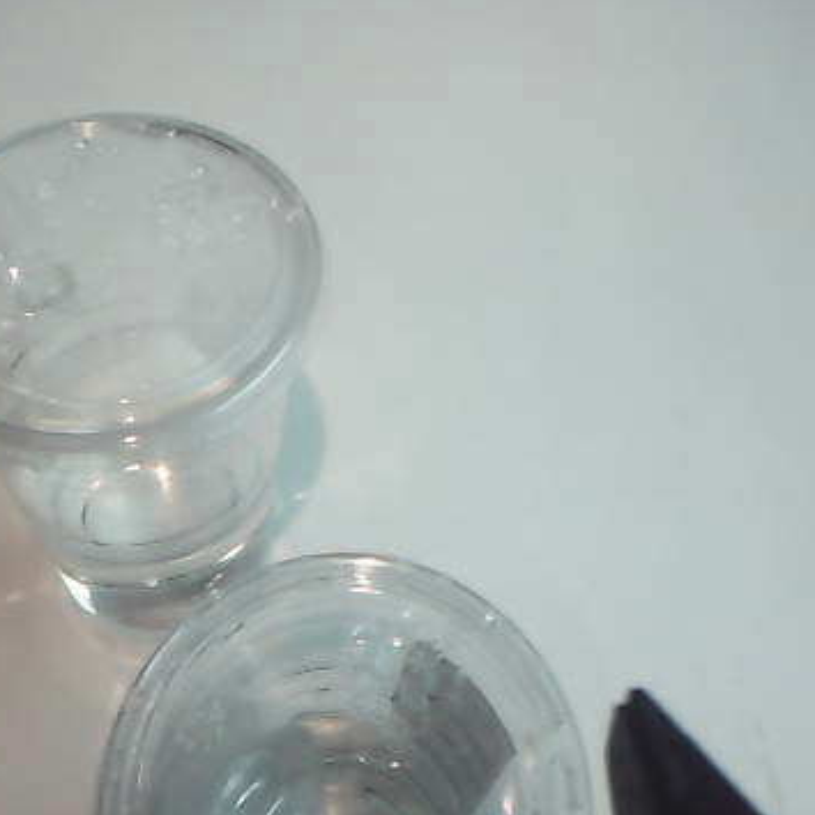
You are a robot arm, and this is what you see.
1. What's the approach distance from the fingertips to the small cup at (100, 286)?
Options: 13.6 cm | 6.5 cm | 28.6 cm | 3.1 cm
13.6 cm
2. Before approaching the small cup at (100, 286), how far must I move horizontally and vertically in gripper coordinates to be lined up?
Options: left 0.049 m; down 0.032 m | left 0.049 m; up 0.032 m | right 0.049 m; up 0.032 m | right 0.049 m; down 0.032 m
left 0.049 m; down 0.032 m
